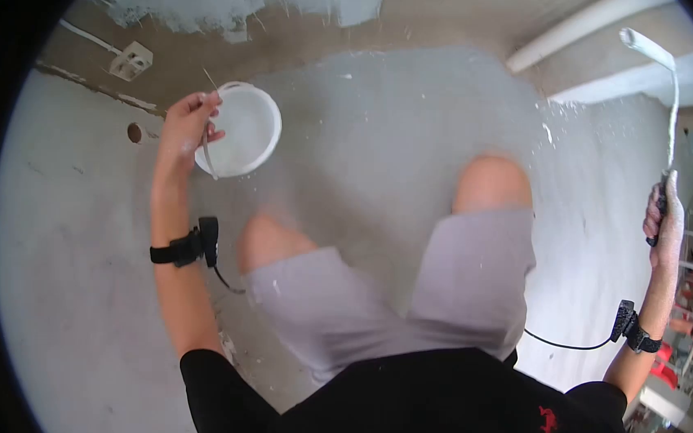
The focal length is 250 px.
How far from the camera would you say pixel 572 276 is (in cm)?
79.6

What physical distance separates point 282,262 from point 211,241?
0.403 feet

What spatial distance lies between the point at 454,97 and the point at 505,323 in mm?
748

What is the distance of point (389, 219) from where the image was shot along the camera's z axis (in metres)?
0.75

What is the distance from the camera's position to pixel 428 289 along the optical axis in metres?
0.38

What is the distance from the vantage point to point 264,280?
395 mm

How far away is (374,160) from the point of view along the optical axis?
2.468 ft

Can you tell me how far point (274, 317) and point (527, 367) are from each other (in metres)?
1.17

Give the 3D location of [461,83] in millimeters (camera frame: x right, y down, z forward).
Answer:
(393, -494, 744)

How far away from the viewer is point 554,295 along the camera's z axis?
79.7 centimetres

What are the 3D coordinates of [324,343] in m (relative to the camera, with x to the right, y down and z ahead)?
(-0.041, 0.215, 0.388)

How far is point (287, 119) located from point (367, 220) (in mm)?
407

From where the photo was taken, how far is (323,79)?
0.72 meters

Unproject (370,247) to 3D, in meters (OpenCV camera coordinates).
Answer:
(0.069, 0.092, 0.735)

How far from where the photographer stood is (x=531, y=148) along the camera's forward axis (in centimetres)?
76.0

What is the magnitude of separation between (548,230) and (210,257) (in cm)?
111.9

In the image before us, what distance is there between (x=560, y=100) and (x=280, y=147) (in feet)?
3.87

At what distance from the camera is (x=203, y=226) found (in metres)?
0.32
